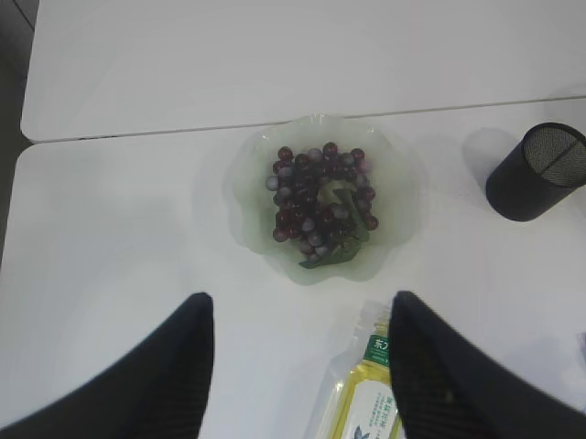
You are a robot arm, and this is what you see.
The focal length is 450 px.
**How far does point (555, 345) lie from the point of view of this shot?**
51.6 cm.

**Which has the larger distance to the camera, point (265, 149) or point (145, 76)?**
Point (145, 76).

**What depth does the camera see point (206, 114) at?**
63.9 cm.

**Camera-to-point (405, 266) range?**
55.2 cm.

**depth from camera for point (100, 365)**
50.4 cm.

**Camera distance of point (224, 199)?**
58.6 cm.

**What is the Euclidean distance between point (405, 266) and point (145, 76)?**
45.6 cm.

